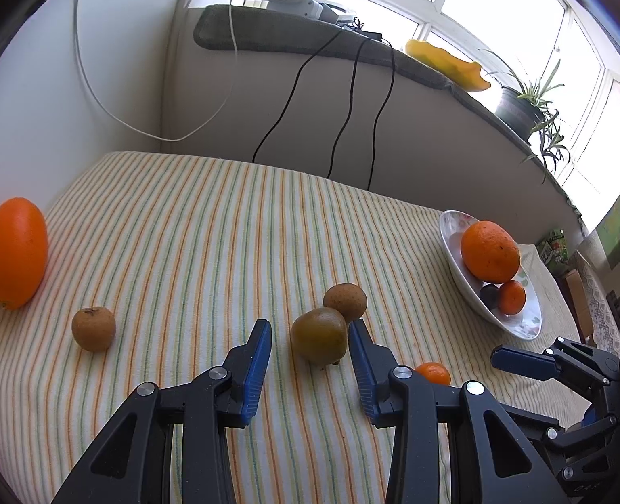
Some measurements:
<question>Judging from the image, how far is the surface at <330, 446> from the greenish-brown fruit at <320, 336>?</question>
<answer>6.1 cm</answer>
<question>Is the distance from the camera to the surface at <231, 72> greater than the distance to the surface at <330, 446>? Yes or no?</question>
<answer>Yes</answer>
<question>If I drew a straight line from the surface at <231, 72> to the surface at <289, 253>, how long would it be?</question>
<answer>31.2 cm</answer>
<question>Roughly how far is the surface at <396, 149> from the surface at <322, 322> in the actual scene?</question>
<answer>39.9 cm</answer>
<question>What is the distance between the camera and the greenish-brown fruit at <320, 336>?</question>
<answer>11.7 cm</answer>
